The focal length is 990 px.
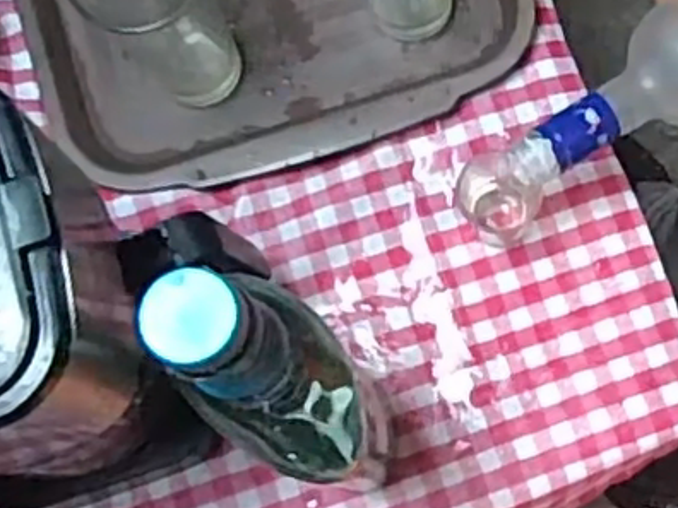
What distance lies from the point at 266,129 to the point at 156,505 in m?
0.230

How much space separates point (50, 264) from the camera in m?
0.360

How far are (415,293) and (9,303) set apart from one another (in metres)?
0.279

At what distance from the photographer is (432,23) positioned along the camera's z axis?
618mm

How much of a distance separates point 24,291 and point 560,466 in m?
0.321

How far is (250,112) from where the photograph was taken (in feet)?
2.046

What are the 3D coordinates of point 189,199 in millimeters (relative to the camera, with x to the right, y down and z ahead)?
(-86, -32, 606)

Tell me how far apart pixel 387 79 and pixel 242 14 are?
10.2 centimetres

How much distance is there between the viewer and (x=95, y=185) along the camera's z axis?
0.614 meters

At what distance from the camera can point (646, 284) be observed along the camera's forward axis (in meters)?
0.569

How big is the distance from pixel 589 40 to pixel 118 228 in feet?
3.096

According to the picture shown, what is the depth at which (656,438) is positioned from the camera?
54.5 cm

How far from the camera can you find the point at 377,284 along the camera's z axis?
591mm

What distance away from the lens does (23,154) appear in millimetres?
369

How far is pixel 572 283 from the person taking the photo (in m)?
0.577

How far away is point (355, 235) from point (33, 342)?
274 millimetres

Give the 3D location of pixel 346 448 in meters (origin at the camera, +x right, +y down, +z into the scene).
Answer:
(0.004, 0.078, 0.394)

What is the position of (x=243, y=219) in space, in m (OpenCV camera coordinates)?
(-0.054, -0.020, 0.603)
